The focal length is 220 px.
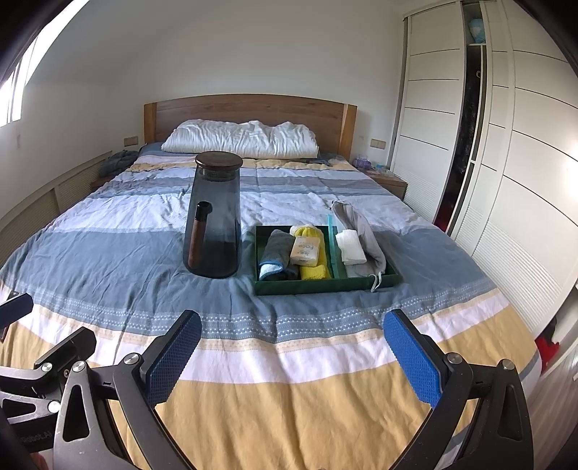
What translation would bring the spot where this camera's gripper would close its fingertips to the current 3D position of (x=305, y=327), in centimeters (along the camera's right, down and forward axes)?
(2.0, 9.2, 21.7)

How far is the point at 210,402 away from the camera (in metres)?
0.22

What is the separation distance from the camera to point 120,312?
0.30 metres

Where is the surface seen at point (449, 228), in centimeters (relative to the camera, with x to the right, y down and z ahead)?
(115.1, -13.9, 134.2)

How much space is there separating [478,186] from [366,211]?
1.00m

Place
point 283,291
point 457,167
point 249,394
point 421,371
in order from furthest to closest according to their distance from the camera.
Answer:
point 457,167, point 283,291, point 249,394, point 421,371

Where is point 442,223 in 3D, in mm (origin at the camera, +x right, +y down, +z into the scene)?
(1185, -187, 1471)

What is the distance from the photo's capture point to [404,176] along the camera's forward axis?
174.9 centimetres

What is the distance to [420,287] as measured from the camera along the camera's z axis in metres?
0.43

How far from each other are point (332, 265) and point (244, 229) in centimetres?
25.6

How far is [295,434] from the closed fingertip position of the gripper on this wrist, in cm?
20.0

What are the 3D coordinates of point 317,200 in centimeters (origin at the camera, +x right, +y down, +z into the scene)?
(9.3, -17.5, 81.2)

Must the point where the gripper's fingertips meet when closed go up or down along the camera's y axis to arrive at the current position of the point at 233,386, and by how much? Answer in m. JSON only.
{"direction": "down", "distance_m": 0.146}

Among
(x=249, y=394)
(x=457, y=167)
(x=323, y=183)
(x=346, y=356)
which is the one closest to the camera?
(x=249, y=394)

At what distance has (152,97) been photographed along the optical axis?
1.27 metres

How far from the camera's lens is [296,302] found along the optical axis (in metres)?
0.39

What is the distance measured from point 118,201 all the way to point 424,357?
1.02 meters

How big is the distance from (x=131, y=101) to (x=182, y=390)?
216.3cm

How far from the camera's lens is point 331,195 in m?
0.89

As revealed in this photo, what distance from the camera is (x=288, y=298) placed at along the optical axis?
0.40 metres

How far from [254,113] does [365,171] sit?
40.35 inches

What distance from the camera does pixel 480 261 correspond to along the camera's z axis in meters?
1.03

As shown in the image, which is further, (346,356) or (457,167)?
(457,167)

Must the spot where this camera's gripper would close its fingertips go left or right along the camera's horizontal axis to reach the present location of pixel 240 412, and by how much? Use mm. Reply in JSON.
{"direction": "left", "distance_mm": 65}

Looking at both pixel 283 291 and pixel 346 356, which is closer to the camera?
pixel 346 356

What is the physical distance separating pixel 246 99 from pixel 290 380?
1812 mm

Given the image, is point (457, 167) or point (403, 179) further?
point (403, 179)
